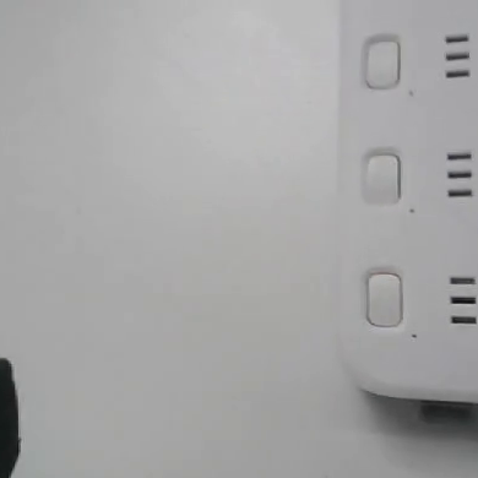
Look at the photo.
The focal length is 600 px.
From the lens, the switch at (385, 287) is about 20.5 cm away.
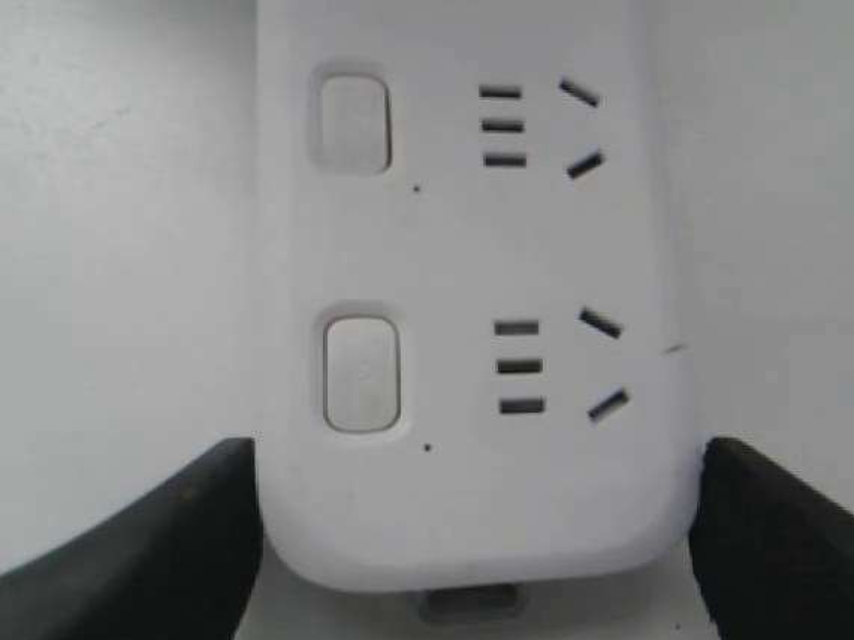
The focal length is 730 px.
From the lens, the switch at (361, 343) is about 11.2 cm away.
